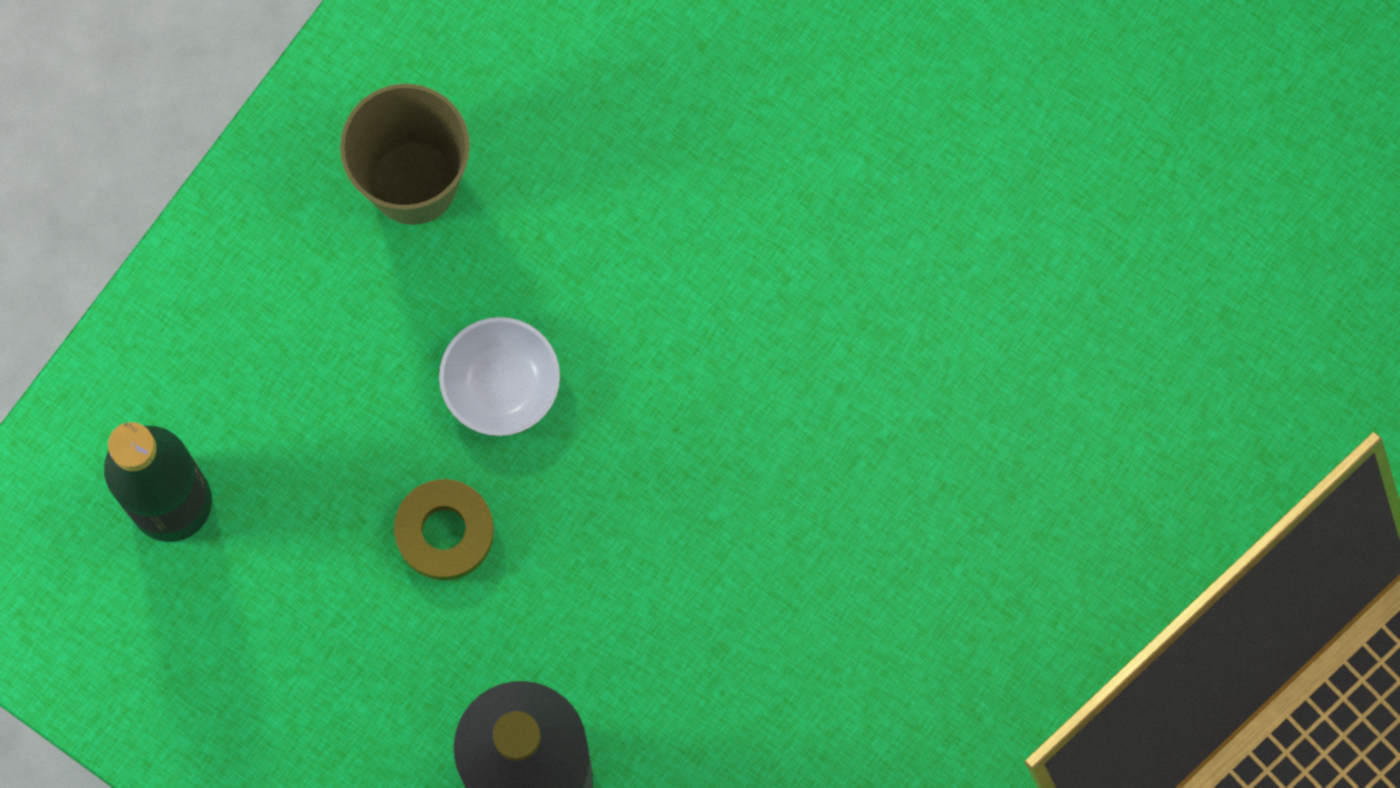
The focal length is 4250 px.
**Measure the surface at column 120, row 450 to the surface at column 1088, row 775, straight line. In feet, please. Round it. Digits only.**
2

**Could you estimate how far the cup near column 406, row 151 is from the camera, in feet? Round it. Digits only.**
10

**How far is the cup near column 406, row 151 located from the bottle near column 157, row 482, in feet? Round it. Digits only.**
1

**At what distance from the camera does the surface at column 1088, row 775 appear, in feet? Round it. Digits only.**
9

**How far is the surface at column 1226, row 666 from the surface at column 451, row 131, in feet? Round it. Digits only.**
2

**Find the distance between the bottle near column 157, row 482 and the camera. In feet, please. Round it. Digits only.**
9

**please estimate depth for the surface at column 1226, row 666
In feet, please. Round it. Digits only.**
10

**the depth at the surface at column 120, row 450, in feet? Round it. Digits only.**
9

